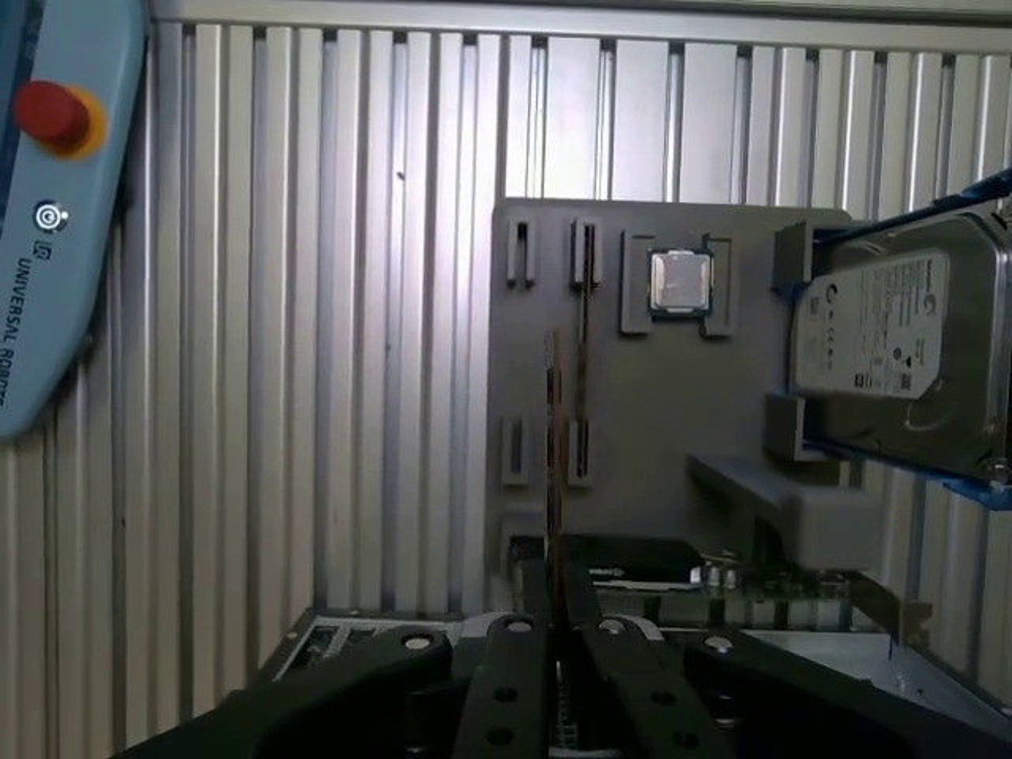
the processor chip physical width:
3.3 cm.
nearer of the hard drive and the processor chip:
The hard drive.
